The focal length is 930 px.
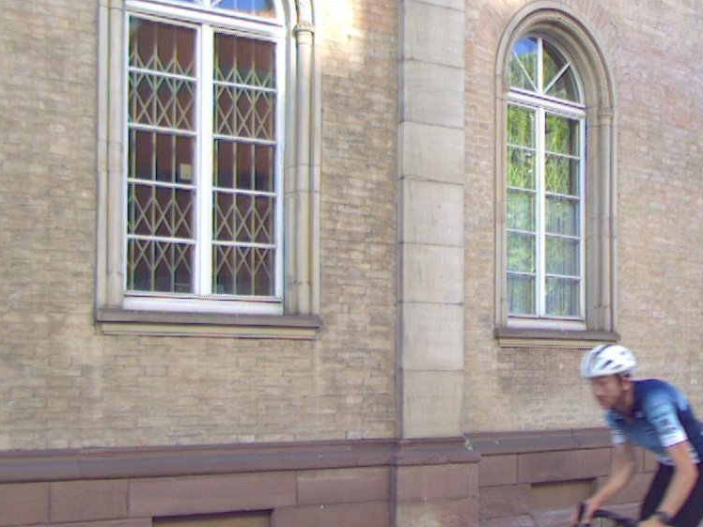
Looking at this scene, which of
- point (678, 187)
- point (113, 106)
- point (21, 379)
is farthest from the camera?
point (678, 187)

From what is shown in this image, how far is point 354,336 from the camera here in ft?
22.4

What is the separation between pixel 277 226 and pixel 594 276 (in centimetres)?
343

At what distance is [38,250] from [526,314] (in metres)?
4.30

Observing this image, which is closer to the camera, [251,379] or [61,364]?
[61,364]

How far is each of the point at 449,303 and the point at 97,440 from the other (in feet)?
8.95

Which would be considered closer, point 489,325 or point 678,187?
point 489,325

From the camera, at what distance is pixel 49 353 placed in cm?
589

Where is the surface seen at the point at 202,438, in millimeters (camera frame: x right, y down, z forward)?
(-1005, 1142, 6273)

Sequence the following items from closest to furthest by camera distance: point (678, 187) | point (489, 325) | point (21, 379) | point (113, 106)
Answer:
point (21, 379) → point (113, 106) → point (489, 325) → point (678, 187)

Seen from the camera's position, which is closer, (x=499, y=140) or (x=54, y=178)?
(x=54, y=178)

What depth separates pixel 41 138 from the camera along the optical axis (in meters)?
6.03

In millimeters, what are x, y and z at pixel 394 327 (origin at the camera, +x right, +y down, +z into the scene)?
(321, 459, 6891)

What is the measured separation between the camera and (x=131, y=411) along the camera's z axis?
6085 millimetres

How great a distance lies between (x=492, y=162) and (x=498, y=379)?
69.9 inches

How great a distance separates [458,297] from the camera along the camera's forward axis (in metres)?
7.60

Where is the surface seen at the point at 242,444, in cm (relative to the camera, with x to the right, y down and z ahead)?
(-74, 120, 634)

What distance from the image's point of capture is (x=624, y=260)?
29.0ft

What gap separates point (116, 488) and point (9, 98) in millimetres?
2420

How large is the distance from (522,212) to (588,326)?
1.18m

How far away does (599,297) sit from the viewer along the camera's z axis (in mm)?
8666

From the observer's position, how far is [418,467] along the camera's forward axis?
6740mm

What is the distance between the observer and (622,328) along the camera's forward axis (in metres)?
8.76
